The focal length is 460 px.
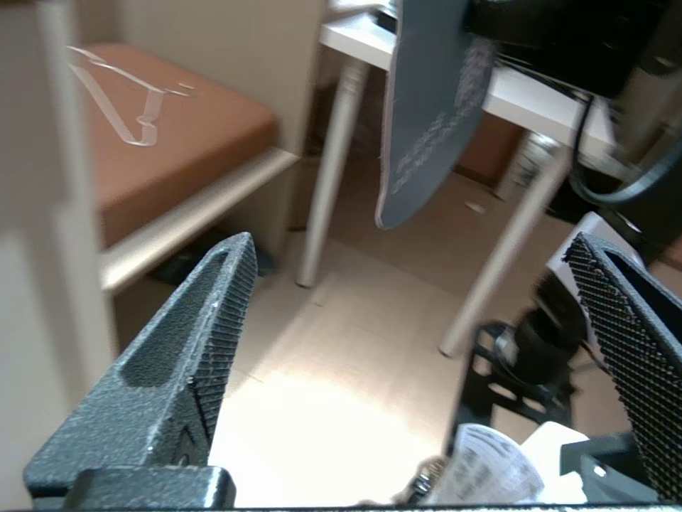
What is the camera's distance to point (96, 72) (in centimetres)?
99.2

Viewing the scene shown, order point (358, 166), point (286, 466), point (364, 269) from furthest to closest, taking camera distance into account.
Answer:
point (358, 166), point (364, 269), point (286, 466)

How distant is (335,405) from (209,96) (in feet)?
2.539

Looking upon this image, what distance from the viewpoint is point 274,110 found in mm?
1078

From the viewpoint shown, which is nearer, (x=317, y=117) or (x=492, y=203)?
(x=317, y=117)

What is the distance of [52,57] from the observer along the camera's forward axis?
35.5cm

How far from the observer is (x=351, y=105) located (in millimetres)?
1040

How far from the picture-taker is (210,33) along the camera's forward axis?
1.050 meters

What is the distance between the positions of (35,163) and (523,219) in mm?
906

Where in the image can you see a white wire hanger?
(126, 107)

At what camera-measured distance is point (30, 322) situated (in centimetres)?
45.3

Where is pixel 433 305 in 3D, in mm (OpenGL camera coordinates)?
(305, -164, -1487)

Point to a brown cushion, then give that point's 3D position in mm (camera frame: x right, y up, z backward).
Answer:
(188, 136), at (-282, 222, -890)

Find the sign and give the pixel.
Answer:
(427, 107)

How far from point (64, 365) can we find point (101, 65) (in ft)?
2.479

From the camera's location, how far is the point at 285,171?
115.8 centimetres

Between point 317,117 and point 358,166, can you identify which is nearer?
point 317,117

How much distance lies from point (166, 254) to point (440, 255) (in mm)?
1113

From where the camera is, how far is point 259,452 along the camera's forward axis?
3.301 ft

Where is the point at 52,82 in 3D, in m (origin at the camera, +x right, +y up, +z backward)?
(-0.216, 0.130, -0.365)
